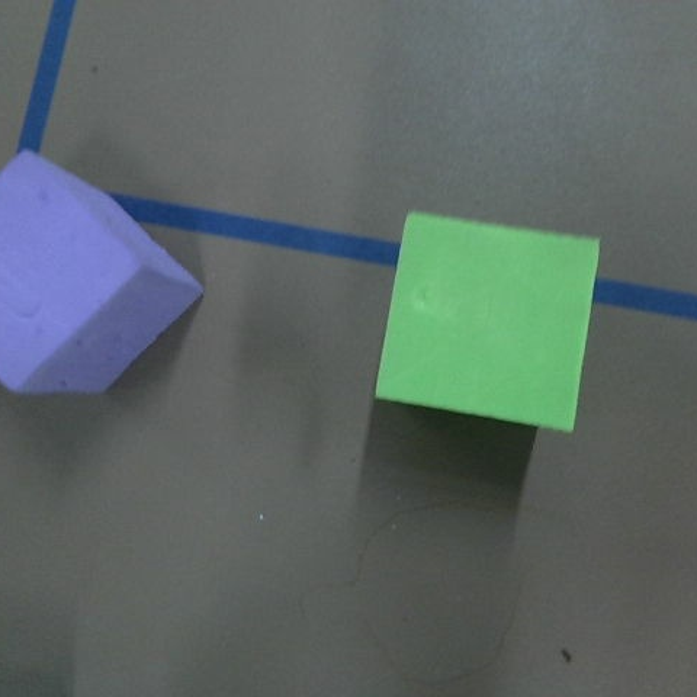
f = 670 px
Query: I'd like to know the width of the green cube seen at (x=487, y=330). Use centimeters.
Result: Best guess: 5.9 cm.
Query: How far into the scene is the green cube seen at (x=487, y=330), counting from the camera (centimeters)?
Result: Around 20.3 cm.
